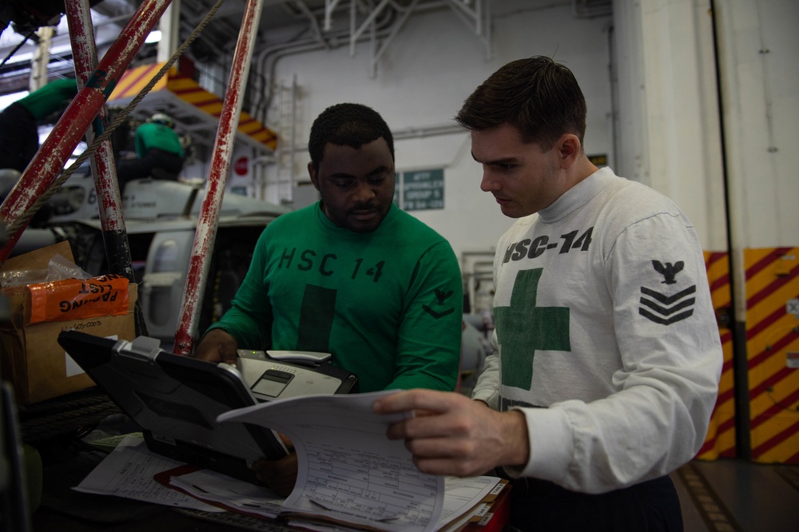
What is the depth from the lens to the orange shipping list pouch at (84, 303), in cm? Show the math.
Opposite edges: (30, 304), (128, 293)
Physical span across the view ≈ 19.5 cm
Span in the image = √((128 - 30)² + (304 - 293)²) = 99 px
Focal length ≈ 460 px
Distance from the camera = focal length × physical span / span in the image = 460 × 19.5 / 99 = 90.6 cm
